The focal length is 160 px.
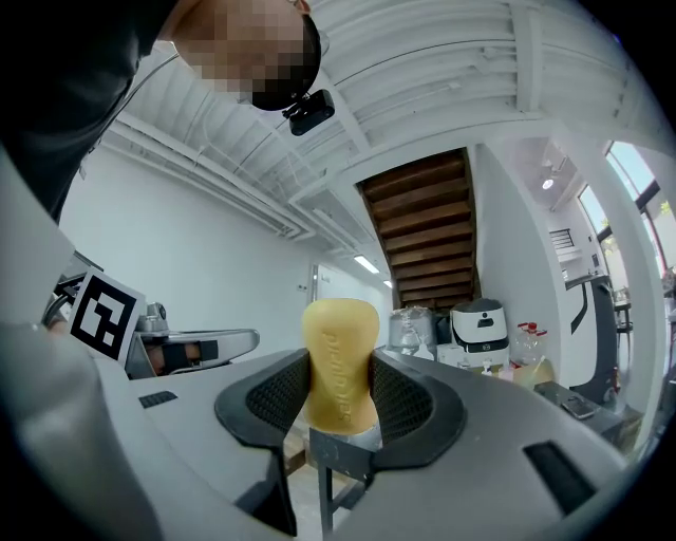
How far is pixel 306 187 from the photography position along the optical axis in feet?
5.096

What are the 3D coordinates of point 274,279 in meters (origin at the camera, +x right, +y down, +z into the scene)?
(-0.925, 0.086, 2.129)

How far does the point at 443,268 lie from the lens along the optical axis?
206.0 centimetres

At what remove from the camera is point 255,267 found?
6.247 feet

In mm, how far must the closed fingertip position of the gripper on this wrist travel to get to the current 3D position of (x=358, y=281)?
4267

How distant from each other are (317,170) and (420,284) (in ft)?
7.200

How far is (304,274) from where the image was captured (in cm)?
266.2

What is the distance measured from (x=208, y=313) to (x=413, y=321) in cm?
215.8

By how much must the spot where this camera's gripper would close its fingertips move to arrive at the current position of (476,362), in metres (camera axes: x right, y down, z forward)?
(1.247, 0.761, 0.962)

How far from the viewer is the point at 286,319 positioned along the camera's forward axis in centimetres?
220.4

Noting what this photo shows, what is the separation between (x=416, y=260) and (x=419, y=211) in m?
0.668

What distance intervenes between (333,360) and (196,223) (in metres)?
2.065

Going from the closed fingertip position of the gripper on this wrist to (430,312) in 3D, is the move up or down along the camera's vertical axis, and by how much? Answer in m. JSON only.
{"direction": "down", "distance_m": 0.384}

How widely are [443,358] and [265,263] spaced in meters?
2.267

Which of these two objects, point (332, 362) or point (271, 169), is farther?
point (271, 169)

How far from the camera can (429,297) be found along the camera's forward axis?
2433 mm

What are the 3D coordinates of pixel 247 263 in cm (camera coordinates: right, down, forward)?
(-115.8, -12.2, 182.8)

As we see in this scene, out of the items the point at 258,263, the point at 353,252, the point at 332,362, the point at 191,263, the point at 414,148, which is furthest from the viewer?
the point at 353,252

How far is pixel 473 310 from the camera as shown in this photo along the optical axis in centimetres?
126.9

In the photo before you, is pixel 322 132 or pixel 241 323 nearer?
pixel 322 132

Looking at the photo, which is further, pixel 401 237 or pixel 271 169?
pixel 401 237

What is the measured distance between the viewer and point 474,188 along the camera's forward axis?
1336 millimetres

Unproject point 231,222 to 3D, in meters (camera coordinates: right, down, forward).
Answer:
(-1.335, -0.627, 1.693)

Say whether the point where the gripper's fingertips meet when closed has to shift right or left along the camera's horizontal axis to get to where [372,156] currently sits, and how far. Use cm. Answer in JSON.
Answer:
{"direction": "right", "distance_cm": 29.8}

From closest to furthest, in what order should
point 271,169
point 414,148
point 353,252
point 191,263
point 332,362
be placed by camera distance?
1. point 332,362
2. point 414,148
3. point 191,263
4. point 271,169
5. point 353,252

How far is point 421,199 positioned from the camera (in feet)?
5.163

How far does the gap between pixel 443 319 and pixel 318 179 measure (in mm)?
2413
